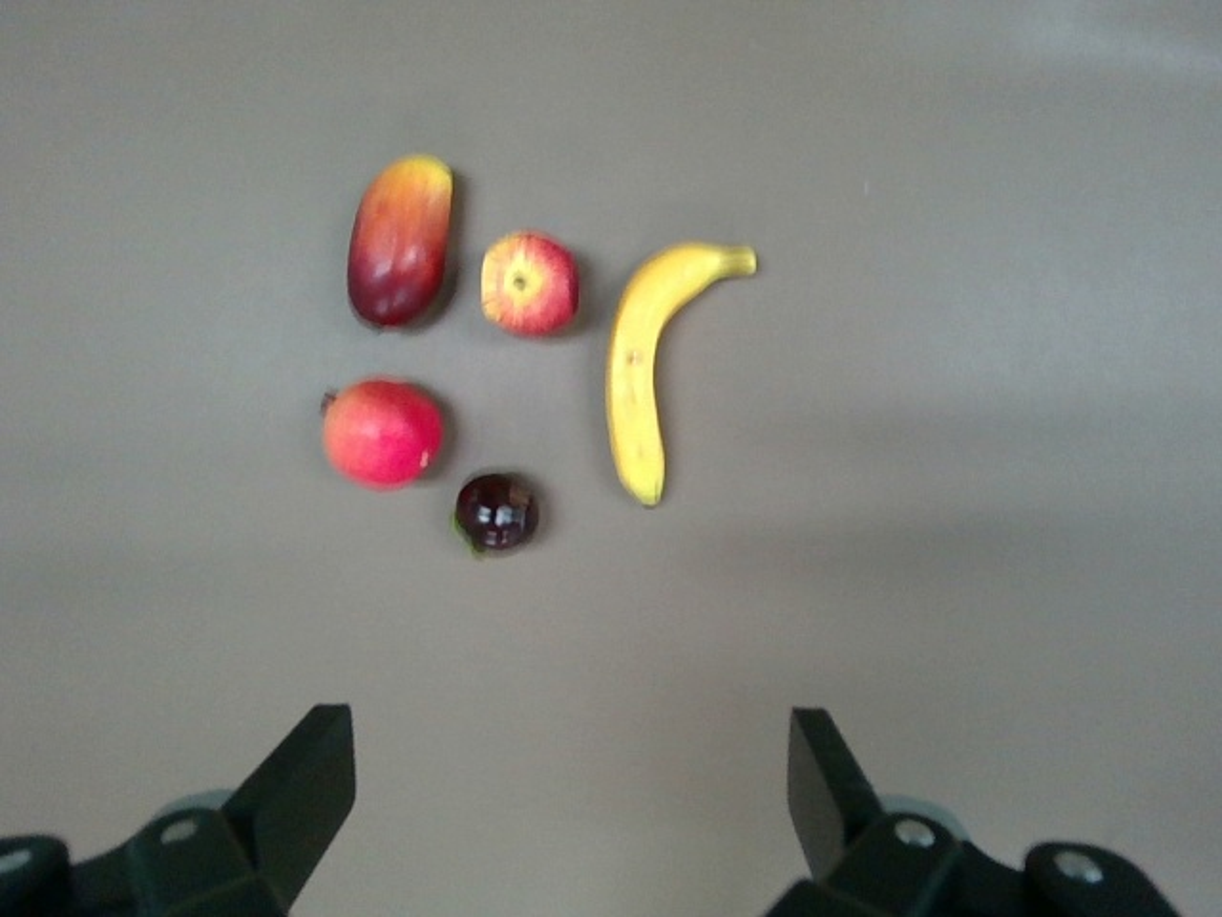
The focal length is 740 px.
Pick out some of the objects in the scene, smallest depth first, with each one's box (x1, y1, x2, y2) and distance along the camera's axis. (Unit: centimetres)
1. red apple: [481, 231, 579, 336]; 48.4 cm
2. red apple: [348, 157, 453, 329]; 49.5 cm
3. red apple: [323, 376, 443, 491]; 50.1 cm
4. yellow banana: [605, 243, 756, 506]; 50.6 cm

